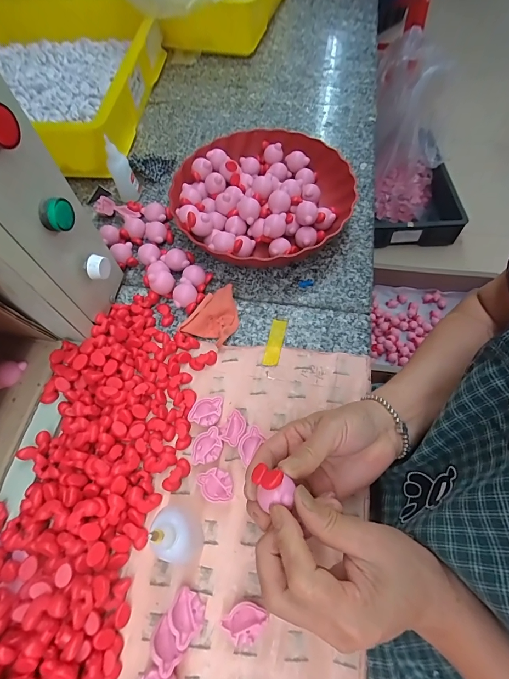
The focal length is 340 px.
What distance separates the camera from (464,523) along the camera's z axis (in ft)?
0.749

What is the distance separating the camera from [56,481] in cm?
31.6

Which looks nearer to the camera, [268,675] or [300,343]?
[268,675]

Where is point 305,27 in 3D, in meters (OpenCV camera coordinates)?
(0.122, -0.751, 0.820)

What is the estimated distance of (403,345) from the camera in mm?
1181

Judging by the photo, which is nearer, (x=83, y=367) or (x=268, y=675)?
(x=268, y=675)

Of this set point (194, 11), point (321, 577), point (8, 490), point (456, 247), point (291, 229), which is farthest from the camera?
point (456, 247)

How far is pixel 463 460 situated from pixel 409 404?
0.068 m

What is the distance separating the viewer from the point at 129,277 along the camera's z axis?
1.528 ft

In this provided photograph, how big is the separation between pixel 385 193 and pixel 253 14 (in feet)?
3.324

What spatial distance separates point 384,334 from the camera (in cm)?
119.9

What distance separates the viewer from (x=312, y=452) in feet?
0.884

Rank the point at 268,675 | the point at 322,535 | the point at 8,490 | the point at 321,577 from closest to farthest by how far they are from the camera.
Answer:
1. the point at 321,577
2. the point at 322,535
3. the point at 268,675
4. the point at 8,490

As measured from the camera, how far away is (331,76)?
27.18 inches

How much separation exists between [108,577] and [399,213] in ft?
5.342

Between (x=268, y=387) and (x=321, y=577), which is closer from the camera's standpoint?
(x=321, y=577)

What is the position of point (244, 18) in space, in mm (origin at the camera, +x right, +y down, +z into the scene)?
(-19, -623, 662)

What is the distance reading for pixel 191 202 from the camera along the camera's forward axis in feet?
1.504

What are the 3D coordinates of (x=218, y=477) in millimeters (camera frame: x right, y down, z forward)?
(-33, 129, 316)

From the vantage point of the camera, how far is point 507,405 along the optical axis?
0.784 feet

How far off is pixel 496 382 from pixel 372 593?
16.5cm

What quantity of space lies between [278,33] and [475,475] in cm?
100.7

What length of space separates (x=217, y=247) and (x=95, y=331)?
0.176 m
